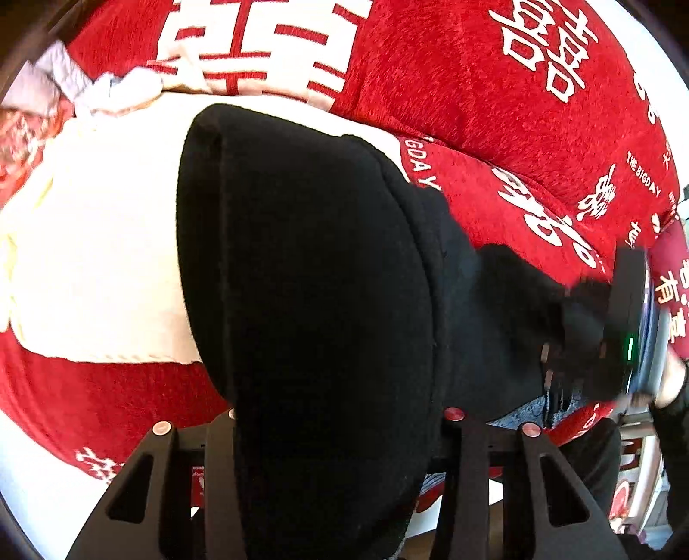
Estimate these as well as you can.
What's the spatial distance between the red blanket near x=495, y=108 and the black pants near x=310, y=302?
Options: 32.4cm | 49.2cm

49.2cm

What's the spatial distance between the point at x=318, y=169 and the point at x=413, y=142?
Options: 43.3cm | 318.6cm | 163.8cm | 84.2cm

43.3cm

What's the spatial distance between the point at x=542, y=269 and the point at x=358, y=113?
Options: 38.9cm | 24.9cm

38.9cm

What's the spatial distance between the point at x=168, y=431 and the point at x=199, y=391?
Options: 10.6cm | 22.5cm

10.6cm

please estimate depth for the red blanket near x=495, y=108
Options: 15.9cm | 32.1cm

32.1cm

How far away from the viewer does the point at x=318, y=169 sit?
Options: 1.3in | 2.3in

2.3in

